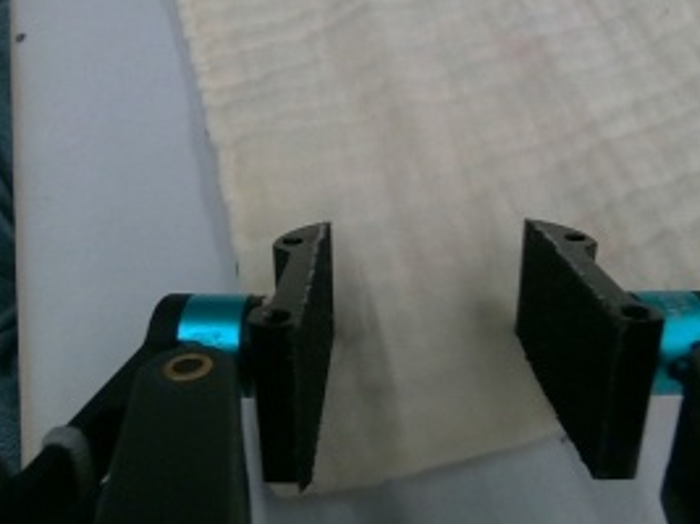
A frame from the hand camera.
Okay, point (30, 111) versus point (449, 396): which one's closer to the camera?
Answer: Point (449, 396)
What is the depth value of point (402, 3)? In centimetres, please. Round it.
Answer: 14 cm
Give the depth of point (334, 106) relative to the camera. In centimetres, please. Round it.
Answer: 13 cm
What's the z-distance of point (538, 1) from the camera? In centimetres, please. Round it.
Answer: 14 cm
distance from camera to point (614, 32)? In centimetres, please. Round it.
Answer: 13 cm
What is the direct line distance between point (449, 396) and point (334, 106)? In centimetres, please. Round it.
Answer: 7 cm
